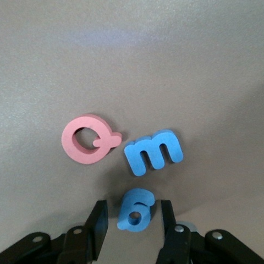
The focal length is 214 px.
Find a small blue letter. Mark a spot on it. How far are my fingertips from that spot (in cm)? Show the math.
Where the fingertips would meet: pixel (134, 210), depth ≈ 16.4 cm
Small blue letter: pixel (135, 209), depth ≈ 15.6 cm
Ahead = object depth - fingertip depth = 15.6 - 16.4 = -0.8 cm
Right of the fingertips ≈ 0.1 cm
Down from the fingertips ≈ -0.3 cm
Total distance = √(ahead² + right² + down²) = √((-0.8)² + 0.1² + (-0.3)²) = 0.9 cm
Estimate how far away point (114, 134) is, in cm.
14.2
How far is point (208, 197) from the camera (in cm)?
16.4
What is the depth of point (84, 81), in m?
0.138
